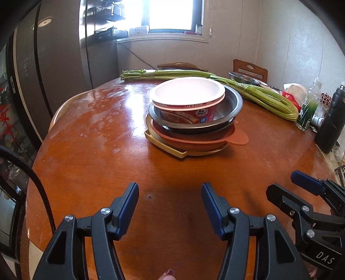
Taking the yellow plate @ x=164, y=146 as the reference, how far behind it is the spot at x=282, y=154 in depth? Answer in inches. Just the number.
1.1

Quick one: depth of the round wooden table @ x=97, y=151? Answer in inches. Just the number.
8.0

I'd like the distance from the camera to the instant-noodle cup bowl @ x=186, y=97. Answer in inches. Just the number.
7.9

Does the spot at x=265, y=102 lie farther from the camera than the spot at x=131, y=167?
Yes.

